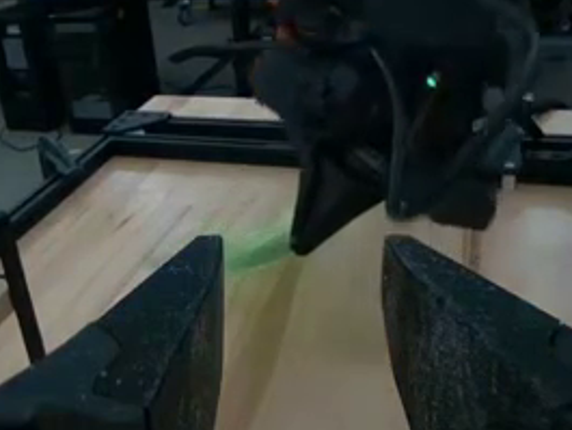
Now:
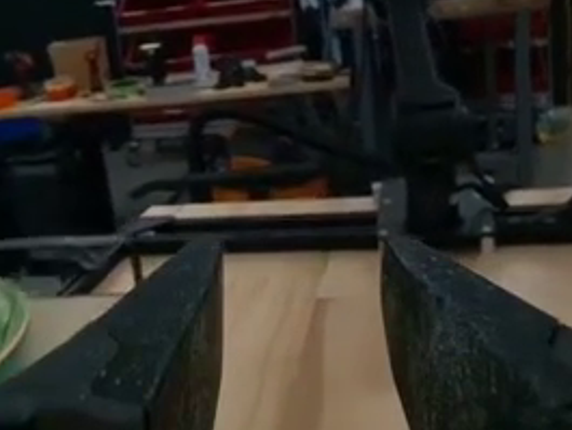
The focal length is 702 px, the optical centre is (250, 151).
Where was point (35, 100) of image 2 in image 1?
out of view
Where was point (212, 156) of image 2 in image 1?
[259, 23]
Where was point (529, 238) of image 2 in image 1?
[559, 180]
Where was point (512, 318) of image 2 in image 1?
on the gripper
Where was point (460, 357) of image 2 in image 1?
on the gripper
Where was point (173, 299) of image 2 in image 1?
on the gripper
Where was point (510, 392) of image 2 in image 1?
on the gripper
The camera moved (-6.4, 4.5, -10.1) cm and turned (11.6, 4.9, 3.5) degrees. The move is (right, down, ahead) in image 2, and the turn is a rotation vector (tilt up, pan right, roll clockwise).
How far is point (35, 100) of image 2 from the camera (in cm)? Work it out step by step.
Match in image 1: out of view, so can't triangulate
Depth by eye ≈ 340.0 cm
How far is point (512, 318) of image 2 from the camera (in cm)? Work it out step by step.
Match in image 1: it moves with the camera, so can't triangulate
Depth by eye ≈ 7.6 cm
